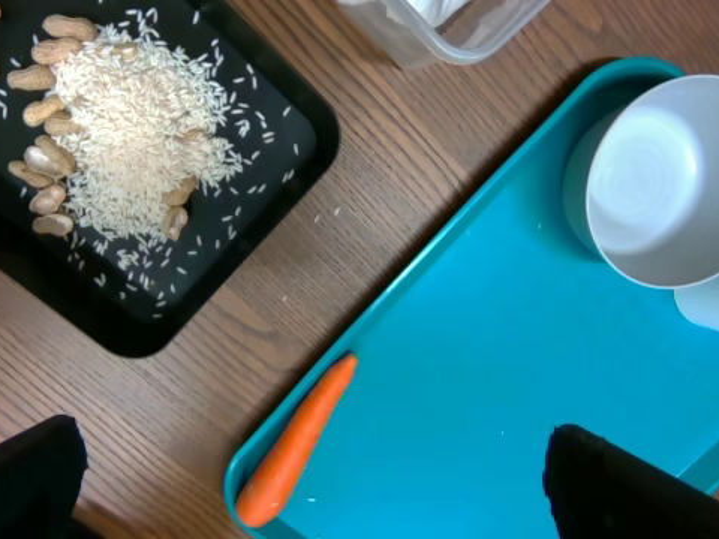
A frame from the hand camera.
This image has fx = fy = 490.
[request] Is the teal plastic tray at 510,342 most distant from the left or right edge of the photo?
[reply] left
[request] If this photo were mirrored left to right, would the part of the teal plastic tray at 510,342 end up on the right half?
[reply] no
